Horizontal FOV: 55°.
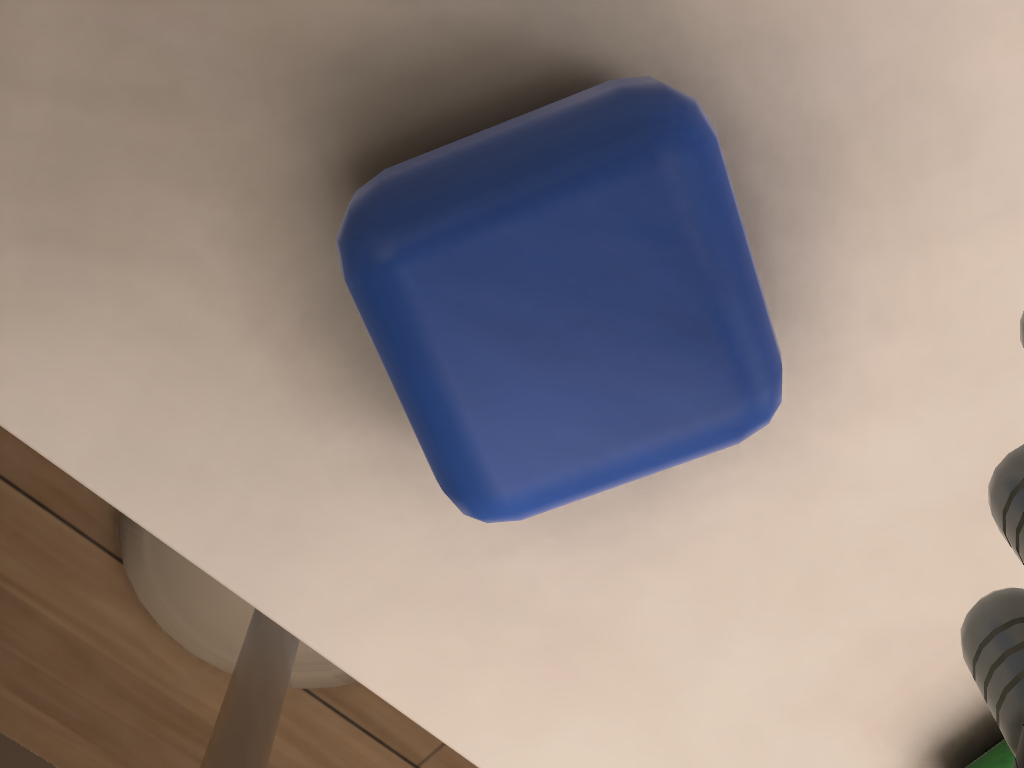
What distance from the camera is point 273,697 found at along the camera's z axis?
2.990ft

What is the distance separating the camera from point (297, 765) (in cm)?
134.6

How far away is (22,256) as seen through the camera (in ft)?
0.86

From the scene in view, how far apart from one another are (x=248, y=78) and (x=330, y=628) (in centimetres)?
16.9

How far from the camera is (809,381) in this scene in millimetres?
287

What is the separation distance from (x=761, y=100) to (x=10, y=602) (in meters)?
1.25

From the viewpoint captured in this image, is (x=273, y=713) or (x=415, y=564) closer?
(x=415, y=564)

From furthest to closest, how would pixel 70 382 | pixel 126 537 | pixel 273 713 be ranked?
pixel 126 537, pixel 273 713, pixel 70 382

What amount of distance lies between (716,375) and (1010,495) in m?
0.07

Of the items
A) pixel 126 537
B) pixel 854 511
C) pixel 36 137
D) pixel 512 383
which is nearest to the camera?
pixel 512 383

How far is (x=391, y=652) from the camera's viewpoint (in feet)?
1.04

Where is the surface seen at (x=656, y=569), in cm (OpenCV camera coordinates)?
(4.6, 5.9, 30.9)

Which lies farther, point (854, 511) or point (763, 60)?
point (854, 511)

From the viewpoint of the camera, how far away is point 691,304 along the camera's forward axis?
0.735 feet

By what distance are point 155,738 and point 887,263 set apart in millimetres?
1303

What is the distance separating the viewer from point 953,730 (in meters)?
0.34

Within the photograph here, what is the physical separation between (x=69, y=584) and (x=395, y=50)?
115.7 cm

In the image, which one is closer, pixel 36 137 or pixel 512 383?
pixel 512 383

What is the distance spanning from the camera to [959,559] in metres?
0.31

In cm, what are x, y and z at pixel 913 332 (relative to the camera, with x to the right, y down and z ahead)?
(11.6, -1.5, 28.3)

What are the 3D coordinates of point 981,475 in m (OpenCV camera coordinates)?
(0.145, 0.028, 0.301)

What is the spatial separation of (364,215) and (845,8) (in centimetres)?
13.4

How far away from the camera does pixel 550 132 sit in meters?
0.22
